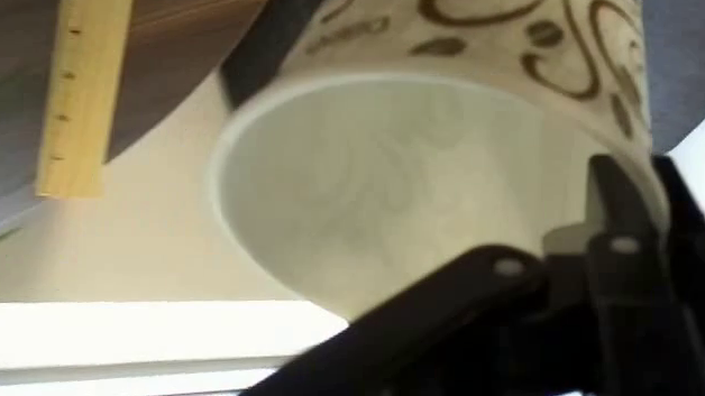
Relative to the camera, the surface at x=383, y=390 sits at a depth of 9.7 centimeters.
Along the camera's viewing axis, the surface at x=221, y=38 is 56.3 centimeters out.
Between the surface at x=131, y=165 and the surface at x=552, y=12, the more distant from the lens is the surface at x=131, y=165.
The surface at x=274, y=347 sits 129.6 centimeters from the camera.
Measured from the camera, the surface at x=121, y=162 is 120.2 centimeters away.
